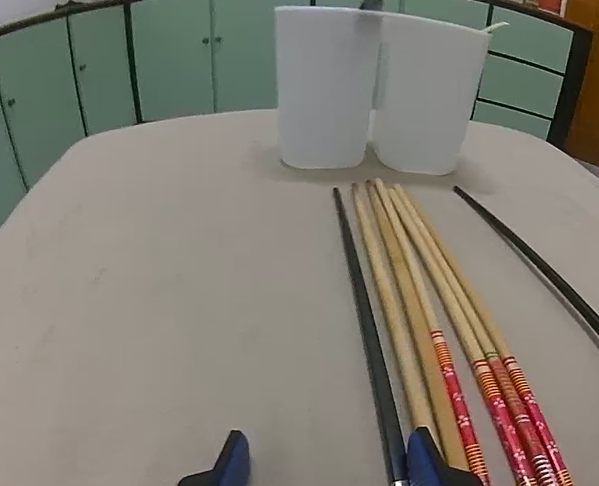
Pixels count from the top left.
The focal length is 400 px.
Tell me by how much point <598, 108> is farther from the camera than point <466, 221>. 156.2cm
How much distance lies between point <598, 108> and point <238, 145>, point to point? 243.6cm
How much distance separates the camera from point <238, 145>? 34.5cm
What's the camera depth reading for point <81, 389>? 14.0cm
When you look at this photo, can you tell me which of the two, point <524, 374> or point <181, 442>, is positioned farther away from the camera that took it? point <524, 374>
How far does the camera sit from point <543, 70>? 139.0cm
